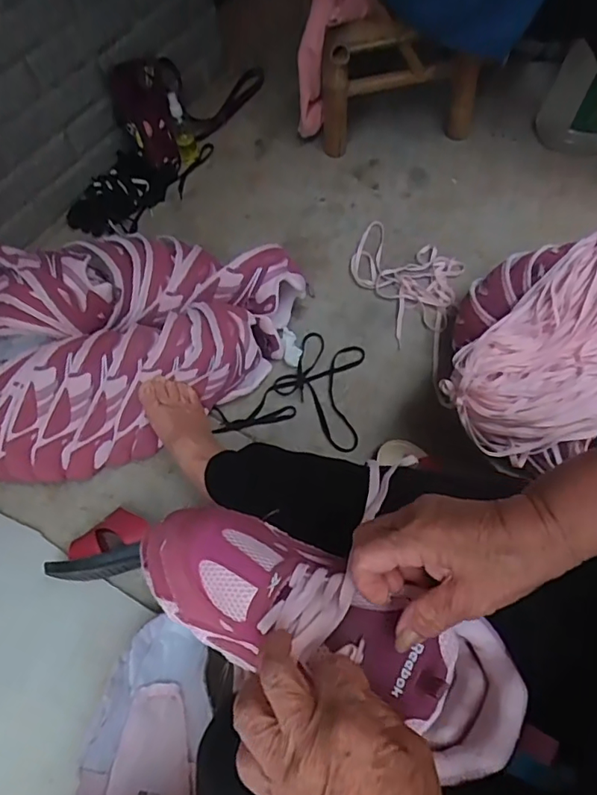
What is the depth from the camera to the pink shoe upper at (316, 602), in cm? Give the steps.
Opposite edges: (148, 529), (518, 738)
Real span across the line of sight ≈ 28.6 cm
Apparent span = √((518 - 148)² + (738 - 529)²) = 425 px
Focal length ≈ 540 px
Distance from the camera = focal length × real span / apparent span = 540 × 28.6 / 425 = 36.3 cm
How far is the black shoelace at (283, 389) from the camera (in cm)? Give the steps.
Opposite edges: (214, 432), (356, 432)
Real span across the line of sight ≈ 23.5 cm
Apparent span = 356 - 214 = 142 px
Distance from the camera = focal length × real span / apparent span = 540 × 23.5 / 142 = 89.4 cm
